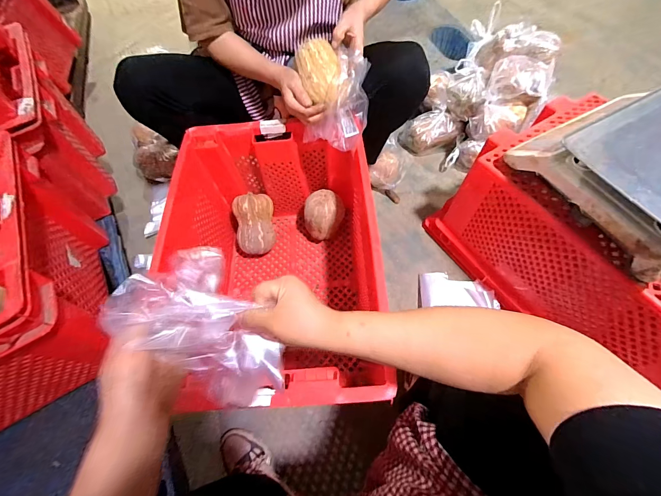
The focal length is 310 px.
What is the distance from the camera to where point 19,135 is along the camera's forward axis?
62.0cm

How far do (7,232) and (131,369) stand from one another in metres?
0.40

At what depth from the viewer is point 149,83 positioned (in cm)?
69.2

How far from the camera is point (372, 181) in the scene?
991 mm

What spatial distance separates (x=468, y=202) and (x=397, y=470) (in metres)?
0.58

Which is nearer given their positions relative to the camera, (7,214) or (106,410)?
(106,410)

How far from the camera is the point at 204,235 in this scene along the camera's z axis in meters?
0.81

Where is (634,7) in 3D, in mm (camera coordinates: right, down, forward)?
(1451, -1148, 1498)

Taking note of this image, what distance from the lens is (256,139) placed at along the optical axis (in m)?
0.80

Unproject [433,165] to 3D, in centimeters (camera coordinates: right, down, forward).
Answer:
(36.2, -28.8, 109.7)

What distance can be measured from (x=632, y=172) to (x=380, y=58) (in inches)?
19.60

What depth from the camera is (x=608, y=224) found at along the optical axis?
497 mm

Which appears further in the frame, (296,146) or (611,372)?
(296,146)

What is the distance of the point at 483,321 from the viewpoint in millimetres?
292

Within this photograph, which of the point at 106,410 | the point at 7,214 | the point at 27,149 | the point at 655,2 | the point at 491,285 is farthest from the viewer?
the point at 655,2

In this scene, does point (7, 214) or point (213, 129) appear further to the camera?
point (213, 129)

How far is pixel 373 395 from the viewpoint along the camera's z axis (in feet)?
1.51

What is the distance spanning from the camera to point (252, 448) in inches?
25.89

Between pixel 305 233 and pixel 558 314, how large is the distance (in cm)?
67.1

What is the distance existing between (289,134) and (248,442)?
0.71 meters

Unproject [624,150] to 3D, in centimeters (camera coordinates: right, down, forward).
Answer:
(47.8, -15.9, 51.0)

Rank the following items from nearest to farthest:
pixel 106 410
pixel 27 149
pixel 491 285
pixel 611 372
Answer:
pixel 611 372 → pixel 106 410 → pixel 27 149 → pixel 491 285

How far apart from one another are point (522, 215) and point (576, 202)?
119 millimetres
